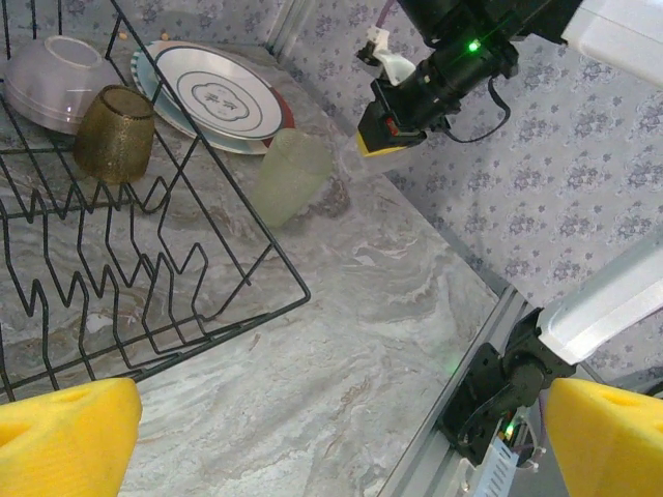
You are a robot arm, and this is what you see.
[request] After spinning the image half a turn, is the cup on the right-hand side?
[reply] Yes.
[request] Is a small leftward camera yaw a good way to centre the cup?
[reply] Yes.
